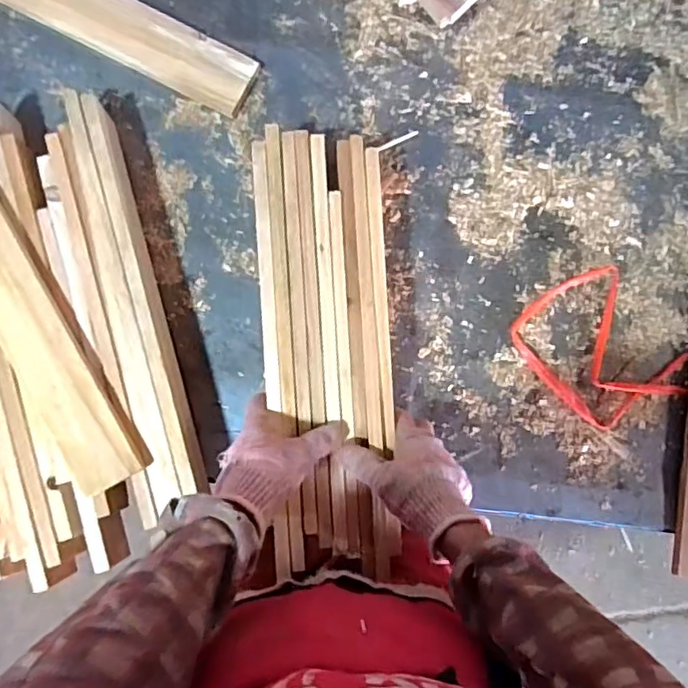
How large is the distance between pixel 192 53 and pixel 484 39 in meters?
0.345

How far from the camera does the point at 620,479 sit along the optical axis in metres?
0.631

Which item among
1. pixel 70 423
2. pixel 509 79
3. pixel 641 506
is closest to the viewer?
pixel 70 423

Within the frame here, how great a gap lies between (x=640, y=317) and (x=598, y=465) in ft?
0.616

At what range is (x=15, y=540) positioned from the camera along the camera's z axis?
56.1cm

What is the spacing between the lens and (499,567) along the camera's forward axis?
1.406 feet

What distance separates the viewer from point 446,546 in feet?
1.552

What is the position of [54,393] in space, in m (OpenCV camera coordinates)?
(-0.279, 0.050, 0.568)

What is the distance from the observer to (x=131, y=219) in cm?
62.6

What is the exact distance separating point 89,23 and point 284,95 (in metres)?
0.224

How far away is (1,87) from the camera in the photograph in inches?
26.36

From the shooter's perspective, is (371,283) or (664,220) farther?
(664,220)

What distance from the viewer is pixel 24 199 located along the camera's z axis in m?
0.598

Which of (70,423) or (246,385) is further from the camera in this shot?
(246,385)

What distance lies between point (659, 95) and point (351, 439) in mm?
578

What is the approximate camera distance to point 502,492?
631mm

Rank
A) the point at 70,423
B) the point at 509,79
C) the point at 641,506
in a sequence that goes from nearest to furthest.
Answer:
the point at 70,423 < the point at 641,506 < the point at 509,79

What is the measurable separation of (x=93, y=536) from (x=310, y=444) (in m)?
0.237

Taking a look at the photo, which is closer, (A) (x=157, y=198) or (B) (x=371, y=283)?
(B) (x=371, y=283)

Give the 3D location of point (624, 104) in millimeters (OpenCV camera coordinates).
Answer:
(351, -298, 688)

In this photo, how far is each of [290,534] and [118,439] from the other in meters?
0.193

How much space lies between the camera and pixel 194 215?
26.35 inches

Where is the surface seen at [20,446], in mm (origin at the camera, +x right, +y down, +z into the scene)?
(-314, 101, 571)
